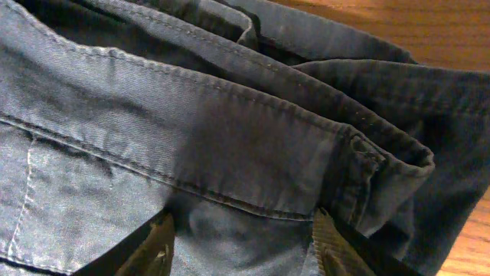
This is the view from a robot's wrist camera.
[request] gripper-frame offset to the navy denim located at column 211, row 110 (inches)?
[reply] left 0.4 inches, up 1.7 inches and forward 0.4 inches
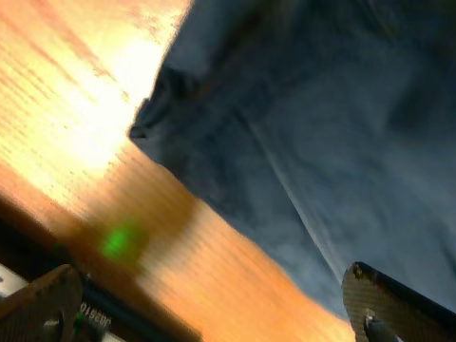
[request] gripper-frame offset to the navy garment located at column 325, row 119 (inches)?
[reply] right 2.1 inches, up 1.2 inches and forward 2.6 inches
